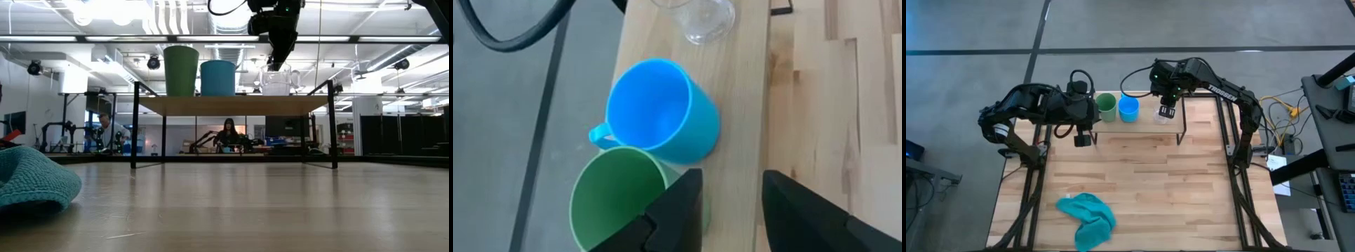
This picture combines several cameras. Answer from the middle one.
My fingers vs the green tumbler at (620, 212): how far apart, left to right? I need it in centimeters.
Left by 8.2 centimeters
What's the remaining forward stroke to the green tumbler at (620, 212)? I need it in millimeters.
174 millimeters
